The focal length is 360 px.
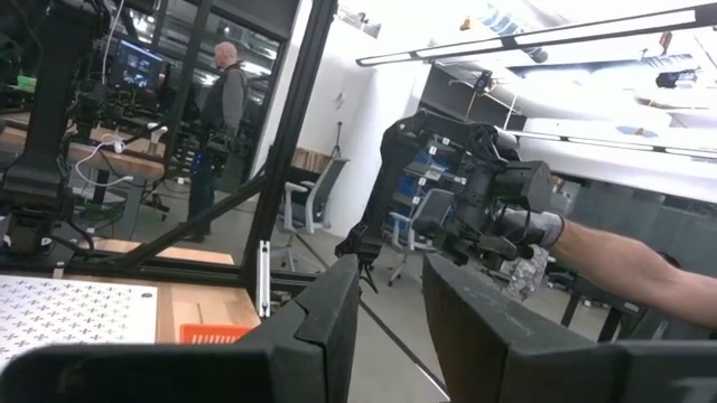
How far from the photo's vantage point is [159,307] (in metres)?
0.583

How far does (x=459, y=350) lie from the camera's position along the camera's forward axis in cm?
7.7

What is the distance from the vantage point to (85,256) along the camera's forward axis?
0.619 meters

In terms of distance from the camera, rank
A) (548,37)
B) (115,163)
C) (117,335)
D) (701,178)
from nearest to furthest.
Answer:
(117,335)
(115,163)
(548,37)
(701,178)

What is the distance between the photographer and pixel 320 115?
437.2 cm

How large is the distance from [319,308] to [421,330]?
10.188ft

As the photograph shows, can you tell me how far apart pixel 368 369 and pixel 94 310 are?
212.7cm

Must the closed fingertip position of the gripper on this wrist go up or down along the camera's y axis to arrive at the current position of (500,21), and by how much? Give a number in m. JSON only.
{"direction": "up", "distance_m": 1.549}

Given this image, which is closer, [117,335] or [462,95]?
[117,335]

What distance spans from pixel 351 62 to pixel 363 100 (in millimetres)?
472

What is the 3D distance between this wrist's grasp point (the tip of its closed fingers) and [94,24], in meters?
0.613

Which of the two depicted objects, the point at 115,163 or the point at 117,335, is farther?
the point at 115,163

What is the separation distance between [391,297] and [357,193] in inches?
57.26

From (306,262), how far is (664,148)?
423.6cm

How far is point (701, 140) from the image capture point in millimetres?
3882

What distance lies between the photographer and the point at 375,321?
2898 mm

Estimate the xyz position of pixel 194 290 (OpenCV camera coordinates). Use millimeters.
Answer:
(-308, 158, 668)

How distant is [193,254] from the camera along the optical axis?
30.82 inches

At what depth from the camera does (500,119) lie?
16.563 feet

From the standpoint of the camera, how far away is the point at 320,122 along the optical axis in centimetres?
437.8

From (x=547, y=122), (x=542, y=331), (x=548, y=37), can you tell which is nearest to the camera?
(x=542, y=331)

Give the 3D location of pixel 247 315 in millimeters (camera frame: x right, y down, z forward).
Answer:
(-204, 197, 648)

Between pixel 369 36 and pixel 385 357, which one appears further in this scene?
pixel 369 36

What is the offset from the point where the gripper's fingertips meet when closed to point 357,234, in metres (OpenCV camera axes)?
(-0.017, 0.049, 0.734)

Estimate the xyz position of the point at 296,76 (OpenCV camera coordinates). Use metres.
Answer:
(-0.122, -0.243, 0.684)

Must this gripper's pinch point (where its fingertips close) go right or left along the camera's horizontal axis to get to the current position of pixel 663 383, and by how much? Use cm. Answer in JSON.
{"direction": "right", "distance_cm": 2.0}

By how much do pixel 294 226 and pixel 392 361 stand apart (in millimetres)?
1320
